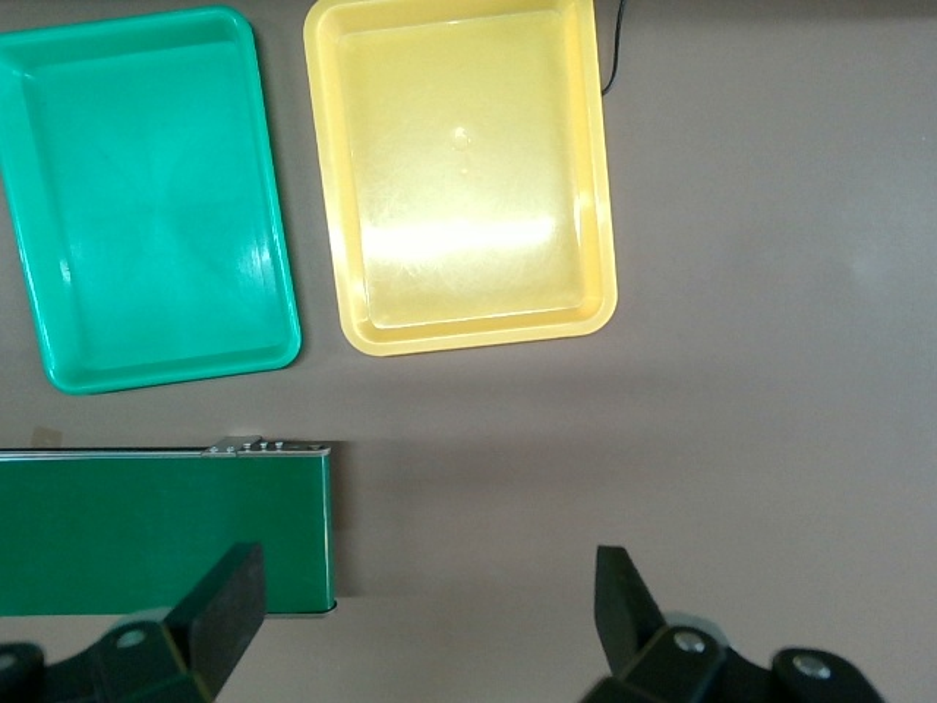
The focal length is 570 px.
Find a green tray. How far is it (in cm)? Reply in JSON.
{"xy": [138, 161], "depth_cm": 54.6}
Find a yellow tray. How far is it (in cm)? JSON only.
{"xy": [457, 109], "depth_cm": 54.1}
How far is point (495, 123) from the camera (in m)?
0.543
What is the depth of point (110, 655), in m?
0.100
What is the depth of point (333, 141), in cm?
52.5
